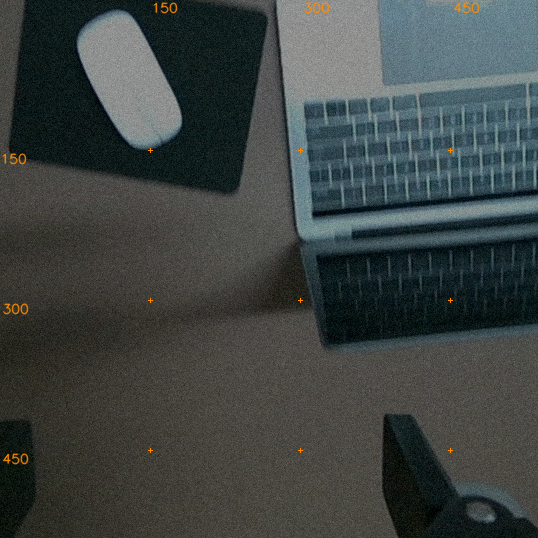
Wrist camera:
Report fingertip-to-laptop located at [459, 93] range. 0.422 meters
